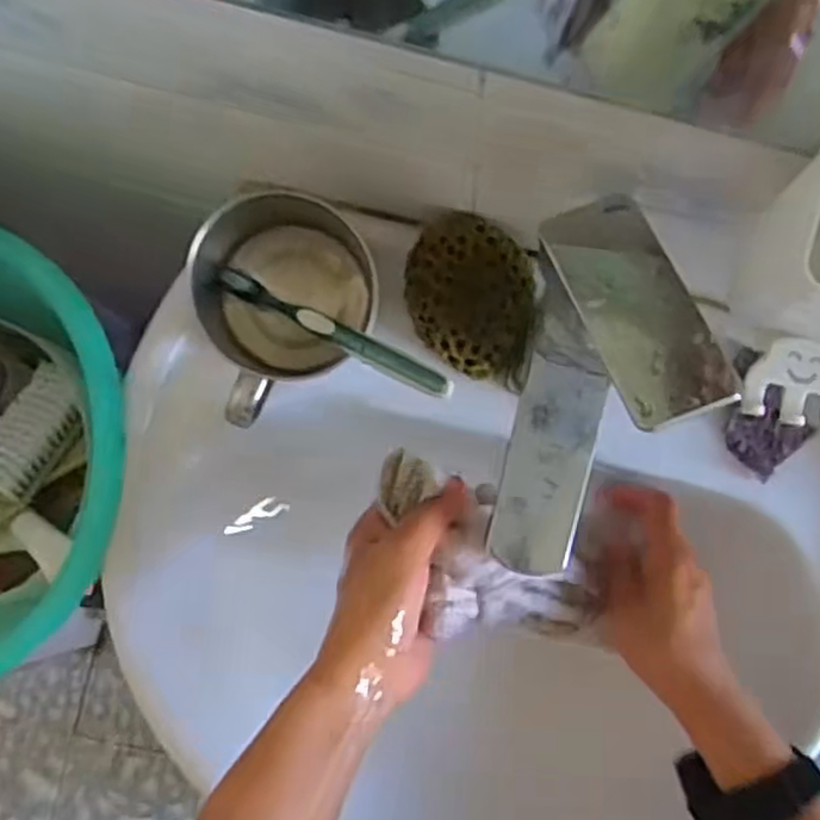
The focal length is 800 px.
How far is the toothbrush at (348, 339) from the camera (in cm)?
42.8
